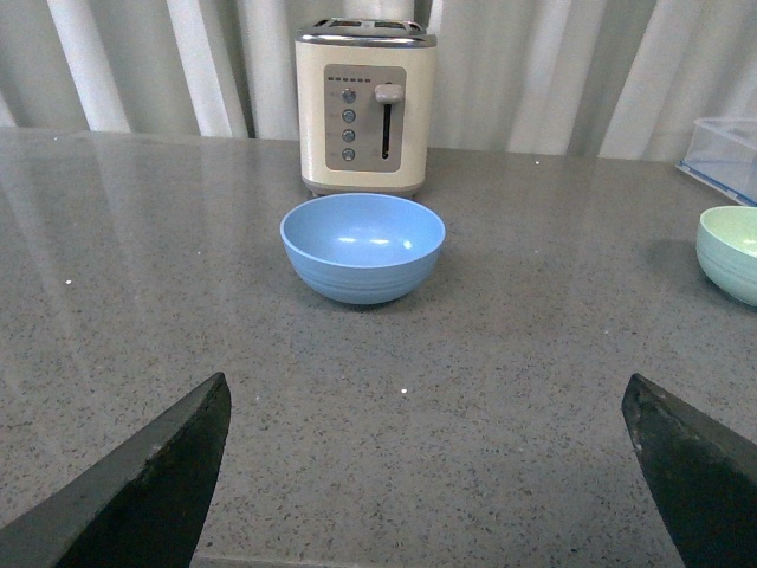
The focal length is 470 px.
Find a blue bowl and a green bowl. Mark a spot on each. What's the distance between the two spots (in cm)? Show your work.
Blue bowl: pixel (363, 247), depth ≈ 45.3 cm
Green bowl: pixel (732, 251), depth ≈ 38.7 cm
Gap in the image plane ≈ 30.8 cm
Depth gap = 45.3 − 38.7 = 6.6 cm
Straight-line distance = √(gap in the image plane² + depth gap²) = √(30.8² + 6.6²) = 31.5 cm
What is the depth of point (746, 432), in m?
0.294
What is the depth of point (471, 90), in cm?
74.0
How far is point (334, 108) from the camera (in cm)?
51.0
